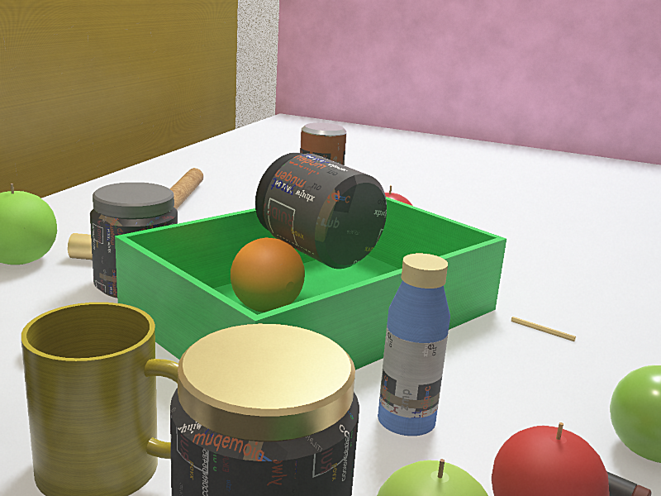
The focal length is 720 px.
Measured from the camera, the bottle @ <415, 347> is 19 inches away.
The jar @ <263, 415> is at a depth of 11 inches.
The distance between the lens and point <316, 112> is 63 inches.
